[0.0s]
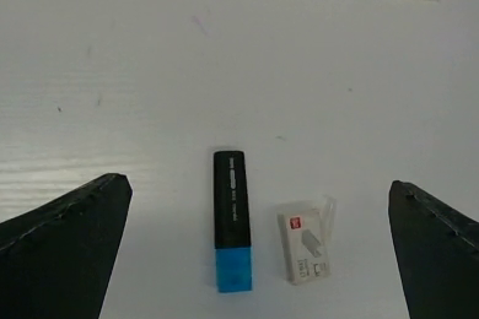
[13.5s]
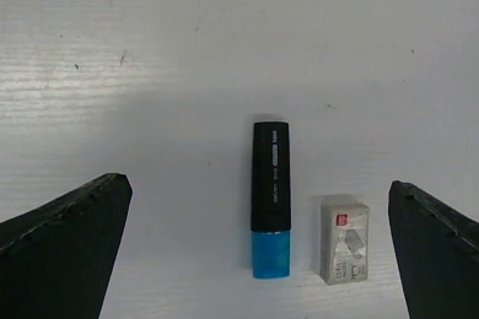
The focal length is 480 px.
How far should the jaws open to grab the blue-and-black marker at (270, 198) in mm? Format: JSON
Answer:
{"answer_mm": 25}
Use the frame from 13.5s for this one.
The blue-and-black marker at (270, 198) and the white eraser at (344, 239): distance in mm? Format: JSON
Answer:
{"answer_mm": 62}
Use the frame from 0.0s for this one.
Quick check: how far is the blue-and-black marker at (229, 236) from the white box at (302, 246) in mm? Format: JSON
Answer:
{"answer_mm": 58}
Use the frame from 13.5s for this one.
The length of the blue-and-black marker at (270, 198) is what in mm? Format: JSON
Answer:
{"answer_mm": 105}
